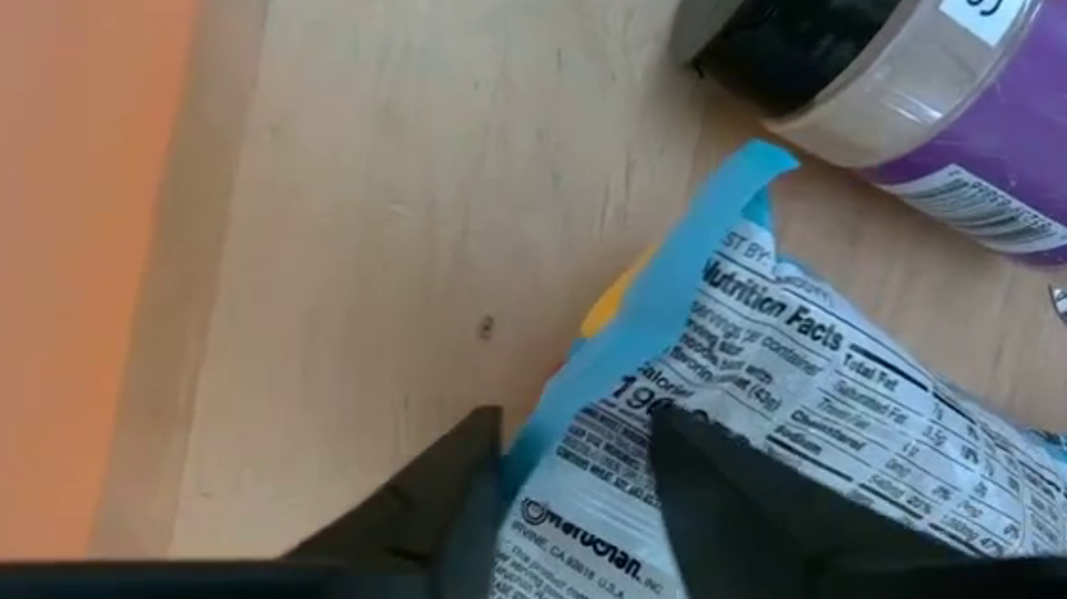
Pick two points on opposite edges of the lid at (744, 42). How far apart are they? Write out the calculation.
Actual size ≈ 3.6 cm
Edge pixels: (671, 42), (868, 42)
Size in pixels = 868 − 671 = 197 px
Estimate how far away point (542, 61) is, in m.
0.13
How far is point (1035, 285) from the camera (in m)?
0.16
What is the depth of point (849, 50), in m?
0.10
